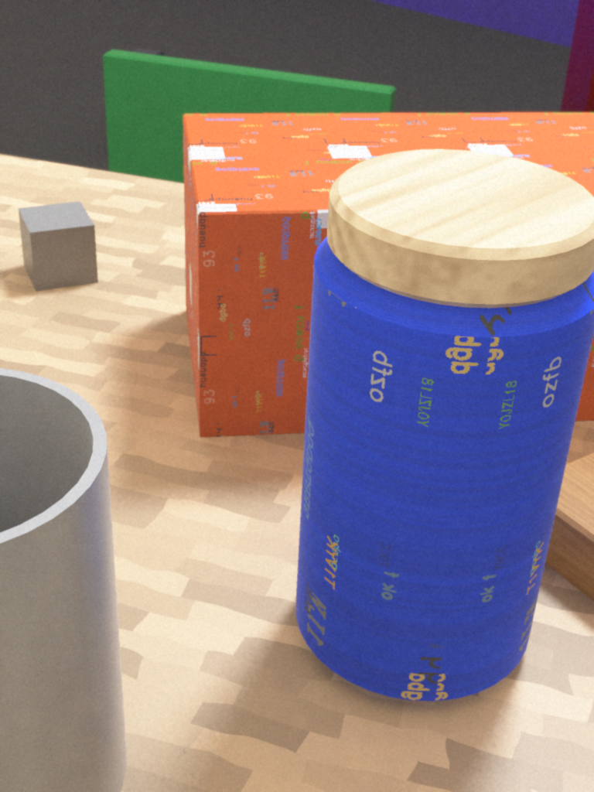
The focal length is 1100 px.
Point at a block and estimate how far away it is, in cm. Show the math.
Pixel: (58, 245)
Edges: (54, 204), (63, 287)
Size in pixels = sqrt((63 - 54)**2 + (287 - 204)**2) = 83 px
Actual size ~ 4.2 cm
Depth = focal length * actual size / size in pixels = 1100 * 4.2 / 83 = 55.7 cm
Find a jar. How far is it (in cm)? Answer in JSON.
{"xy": [439, 414], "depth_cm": 26.3}
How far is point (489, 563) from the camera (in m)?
0.291
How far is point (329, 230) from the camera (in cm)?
27.2
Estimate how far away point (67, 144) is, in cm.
292.2
